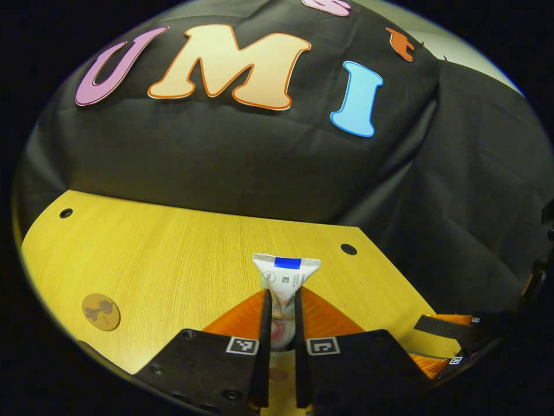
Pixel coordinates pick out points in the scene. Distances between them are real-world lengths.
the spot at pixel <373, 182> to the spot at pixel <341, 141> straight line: 9 in
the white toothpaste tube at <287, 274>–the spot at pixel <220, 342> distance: 3 in
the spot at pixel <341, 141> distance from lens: 19 in
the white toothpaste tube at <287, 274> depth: 5 in
